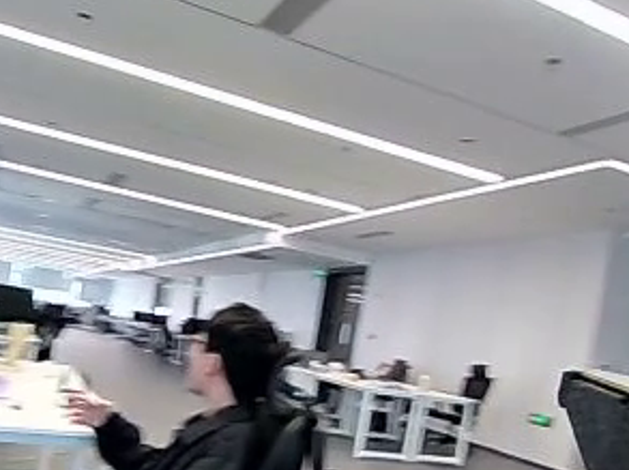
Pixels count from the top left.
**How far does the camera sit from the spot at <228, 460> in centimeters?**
112.7 centimeters

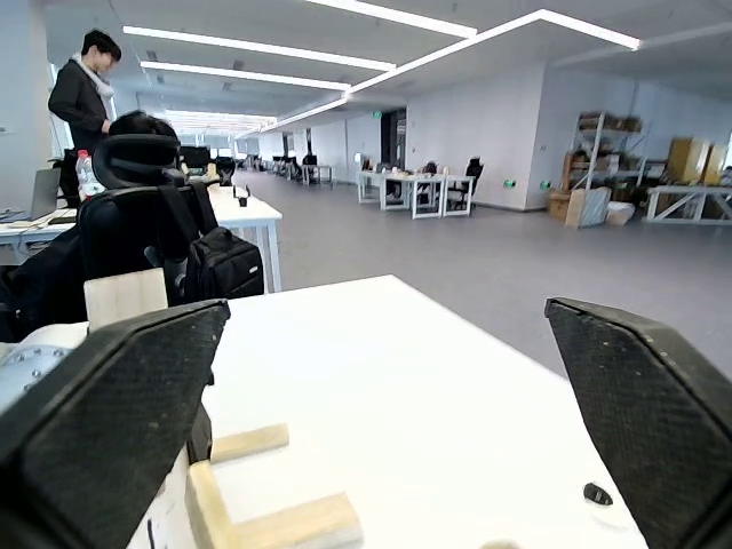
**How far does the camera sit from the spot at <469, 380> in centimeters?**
50.1 centimeters

